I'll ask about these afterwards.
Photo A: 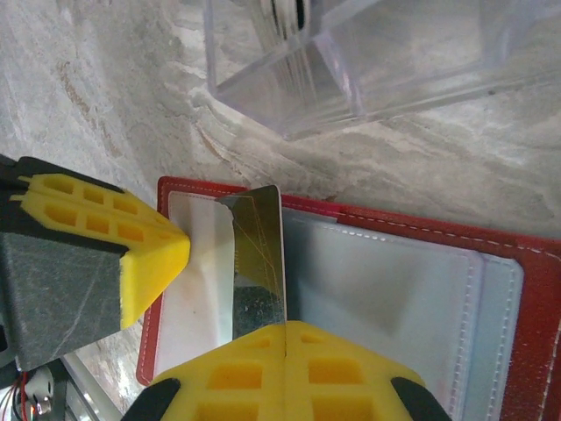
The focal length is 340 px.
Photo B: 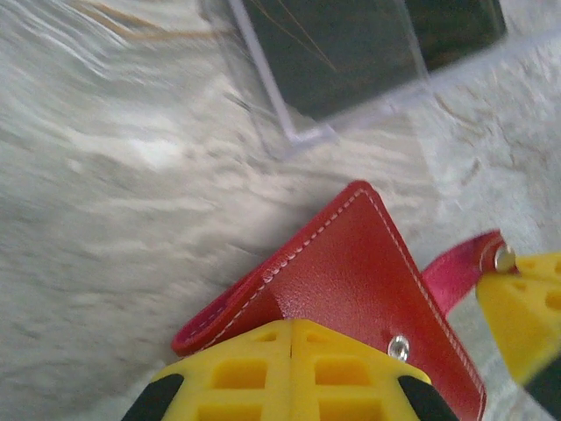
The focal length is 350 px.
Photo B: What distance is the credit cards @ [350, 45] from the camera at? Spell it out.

nine centimetres

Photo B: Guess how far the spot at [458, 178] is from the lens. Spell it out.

seventeen centimetres

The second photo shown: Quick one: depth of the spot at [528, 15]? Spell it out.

twenty-four centimetres

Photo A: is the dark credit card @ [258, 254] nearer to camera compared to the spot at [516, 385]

no

